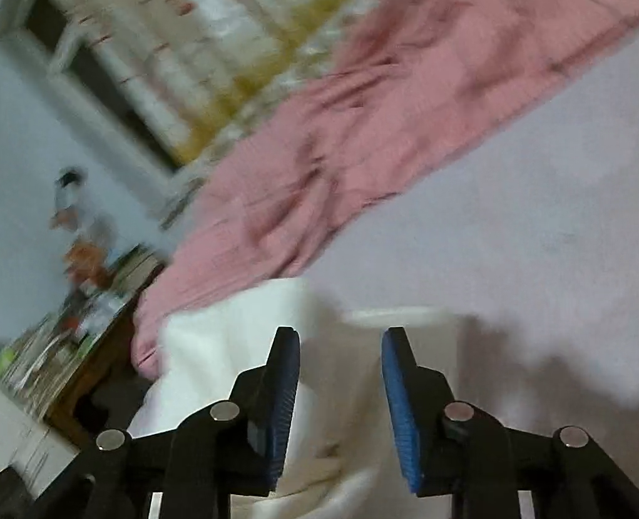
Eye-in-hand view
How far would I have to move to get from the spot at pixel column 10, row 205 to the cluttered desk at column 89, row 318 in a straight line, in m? ~1.039 meters
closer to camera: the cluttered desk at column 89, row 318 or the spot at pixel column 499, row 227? the spot at pixel column 499, row 227
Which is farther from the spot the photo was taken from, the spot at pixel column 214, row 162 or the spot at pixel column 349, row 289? the spot at pixel column 214, row 162
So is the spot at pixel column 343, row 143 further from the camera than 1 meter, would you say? no
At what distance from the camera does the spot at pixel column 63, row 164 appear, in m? ~1.542 meters
